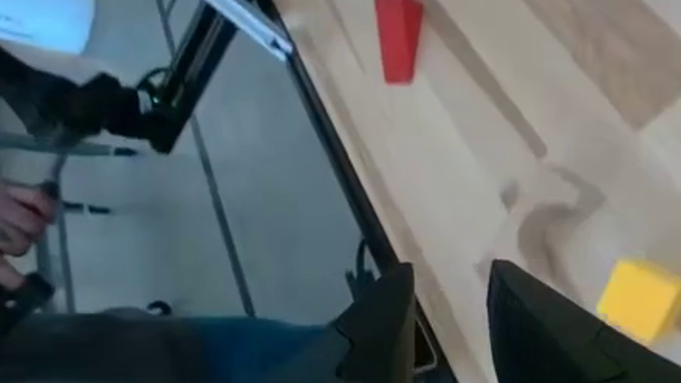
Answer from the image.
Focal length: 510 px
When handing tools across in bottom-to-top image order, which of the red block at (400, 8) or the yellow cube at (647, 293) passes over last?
The red block
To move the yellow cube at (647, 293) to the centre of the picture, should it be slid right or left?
Left
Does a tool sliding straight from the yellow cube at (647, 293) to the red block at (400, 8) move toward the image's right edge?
No
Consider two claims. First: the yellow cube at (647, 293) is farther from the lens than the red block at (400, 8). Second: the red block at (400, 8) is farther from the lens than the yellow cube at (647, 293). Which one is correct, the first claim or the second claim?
The second claim
